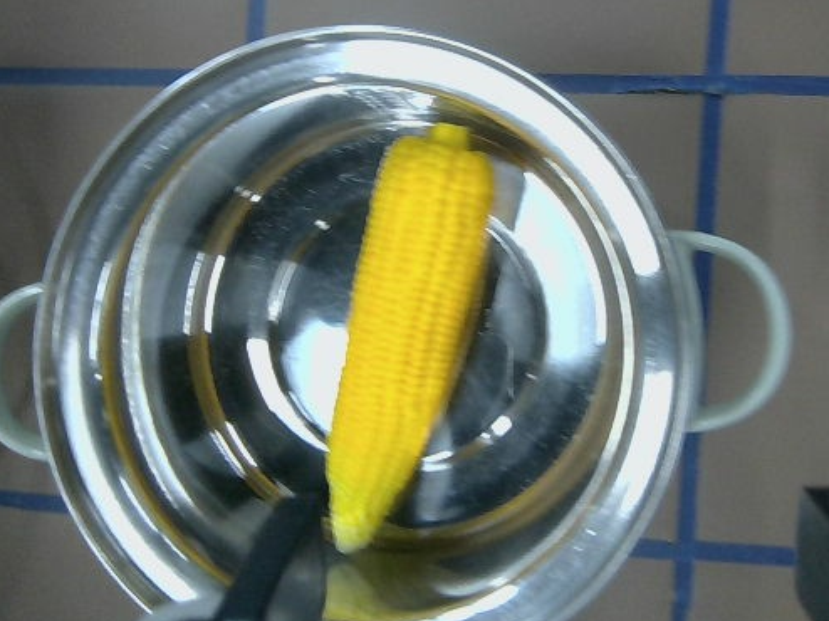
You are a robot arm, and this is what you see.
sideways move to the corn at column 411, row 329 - 4.7 cm to the left
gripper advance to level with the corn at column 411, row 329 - 14.8 cm
